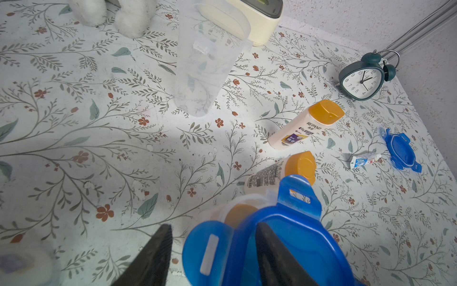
**Question:** When you look at this photo, can you tell me which of the two, the white bottle seen at (316, 118) or the toothpaste tube seen at (359, 160), is positioned farther away from the camera that took it? Use a full sentence.
**Answer:** Between the white bottle seen at (316, 118) and the toothpaste tube seen at (359, 160), the object deeper in the scene is the toothpaste tube.

**Question:** Hey, how wide's the white bottle seen at (316, 118), in meters? Use a full sentence.
**Answer:** Side to side, the width of the white bottle seen at (316, 118) is about 0.036m.

**Question:** Range to the blue lid seen at (397, 141), in meters? Use a full sentence.
**Answer:** The blue lid seen at (397, 141) appears at a camera distance of 0.421m.

**Question:** Tell me the distance from the viewpoint to the teal alarm clock seen at (362, 78). Measure in meters. Use a full sentence.
**Answer:** Measured from the camera, the teal alarm clock seen at (362, 78) is 0.394m away.

